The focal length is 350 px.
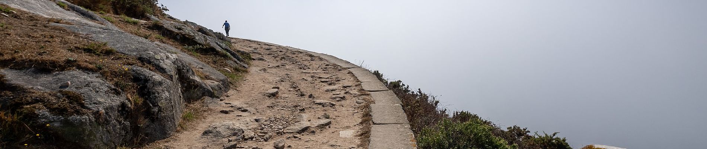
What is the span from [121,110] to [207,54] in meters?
5.19

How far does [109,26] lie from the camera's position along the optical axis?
6.38 metres

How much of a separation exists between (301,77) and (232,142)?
14.2ft

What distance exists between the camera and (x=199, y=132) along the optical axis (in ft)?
13.8

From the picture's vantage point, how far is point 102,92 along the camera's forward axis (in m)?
3.37

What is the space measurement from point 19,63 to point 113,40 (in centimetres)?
186

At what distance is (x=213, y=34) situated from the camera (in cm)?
1145

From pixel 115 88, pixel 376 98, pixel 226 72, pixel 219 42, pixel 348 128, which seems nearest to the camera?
pixel 115 88

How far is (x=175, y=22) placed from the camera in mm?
10484

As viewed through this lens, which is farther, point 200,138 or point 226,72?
point 226,72

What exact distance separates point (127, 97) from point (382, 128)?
2.88 metres

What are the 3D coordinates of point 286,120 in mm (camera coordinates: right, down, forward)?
(-953, 656, 4961)

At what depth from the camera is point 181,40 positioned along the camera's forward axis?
28.0ft

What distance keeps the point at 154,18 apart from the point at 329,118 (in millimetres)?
8149

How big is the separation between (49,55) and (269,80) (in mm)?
4053

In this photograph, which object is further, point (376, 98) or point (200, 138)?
point (376, 98)

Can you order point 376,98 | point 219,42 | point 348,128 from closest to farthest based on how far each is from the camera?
1. point 348,128
2. point 376,98
3. point 219,42

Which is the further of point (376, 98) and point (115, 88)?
point (376, 98)

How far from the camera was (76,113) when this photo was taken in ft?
9.61

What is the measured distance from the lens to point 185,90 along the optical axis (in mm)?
5035

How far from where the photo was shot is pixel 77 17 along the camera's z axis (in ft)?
21.5

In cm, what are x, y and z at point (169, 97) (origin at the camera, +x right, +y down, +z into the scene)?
(-218, 27, 412)

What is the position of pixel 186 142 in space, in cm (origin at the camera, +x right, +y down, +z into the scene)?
(-185, 76, 385)
